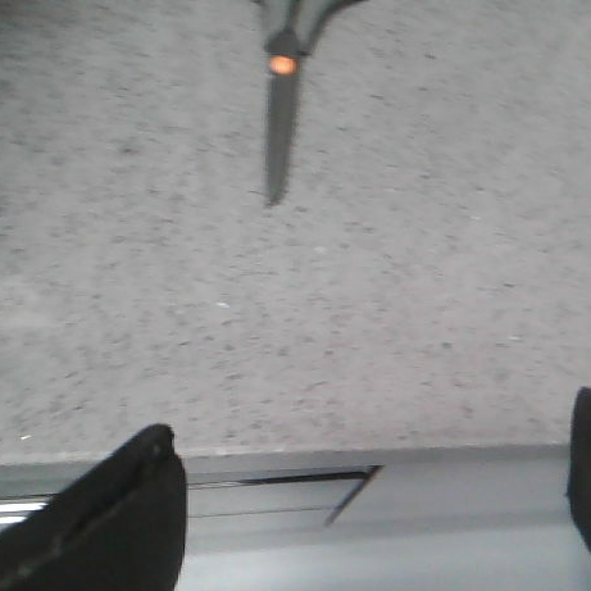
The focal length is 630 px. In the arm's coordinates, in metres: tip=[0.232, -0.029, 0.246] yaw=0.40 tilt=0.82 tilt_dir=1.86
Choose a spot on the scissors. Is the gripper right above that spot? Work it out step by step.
Scissors: at (291, 22)
Where the gripper would land: (342, 539)
Gap right in the picture ~ -0.030 m
Gap up in the picture ~ 0.261 m
Picture right, in the arm's axes = (cos(yaw), sin(yaw)) = (cos(0.40), sin(0.40)) = (0.921, 0.389)
Picture up, in the arm's axes = (-sin(yaw), cos(yaw)) = (-0.389, 0.921)
Move = gap right * picture right + gap up * picture up = -0.030 * (0.921, 0.389) + 0.261 * (-0.389, 0.921) = (-0.129, 0.229) m
Goal = tip + move = (0.232, -0.029) + (-0.129, 0.229) = (0.103, 0.200) m
Length of the move = sqrt((-0.129)**2 + 0.229**2) = 0.263 m
Lined up (within 0.02 m)? 0.263 >= 0.02, so no
